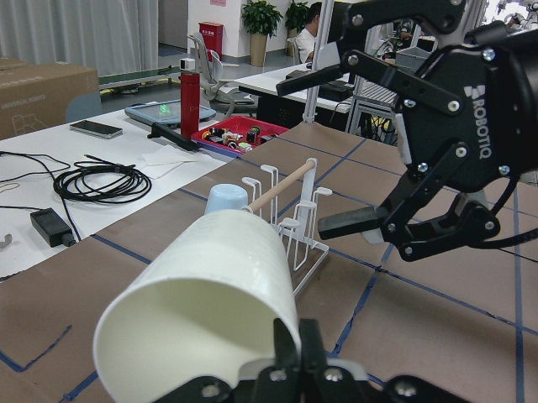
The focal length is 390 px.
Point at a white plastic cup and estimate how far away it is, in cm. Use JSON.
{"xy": [195, 316], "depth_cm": 19.7}
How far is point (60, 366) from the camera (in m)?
0.478
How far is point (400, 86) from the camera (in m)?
0.204
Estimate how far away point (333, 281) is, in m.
0.686
